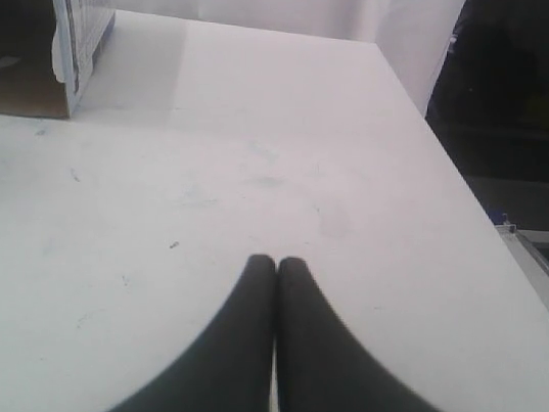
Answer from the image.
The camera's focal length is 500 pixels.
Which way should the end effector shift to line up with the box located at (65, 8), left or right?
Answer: From what I can see, left.
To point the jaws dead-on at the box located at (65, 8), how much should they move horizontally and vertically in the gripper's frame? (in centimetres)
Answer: It's 17.5 cm to the left and 4.4 cm up.
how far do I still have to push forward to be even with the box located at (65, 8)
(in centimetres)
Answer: I'd say 35.1 cm.
